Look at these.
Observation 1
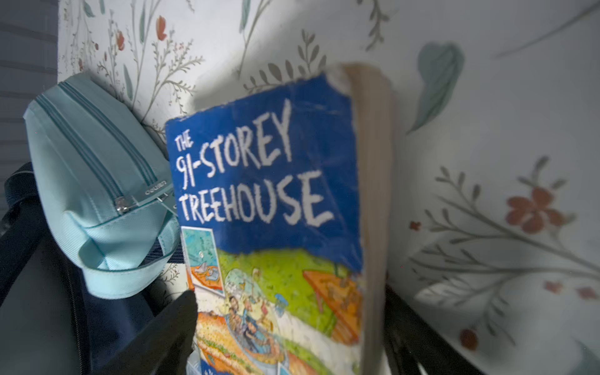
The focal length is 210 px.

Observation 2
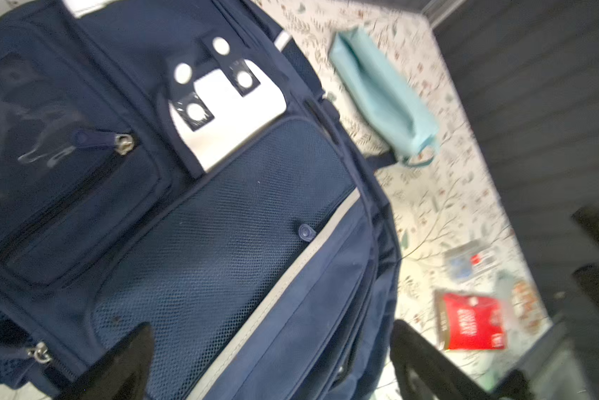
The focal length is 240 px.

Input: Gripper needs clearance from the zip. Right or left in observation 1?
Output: Right
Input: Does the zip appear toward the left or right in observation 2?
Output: Left
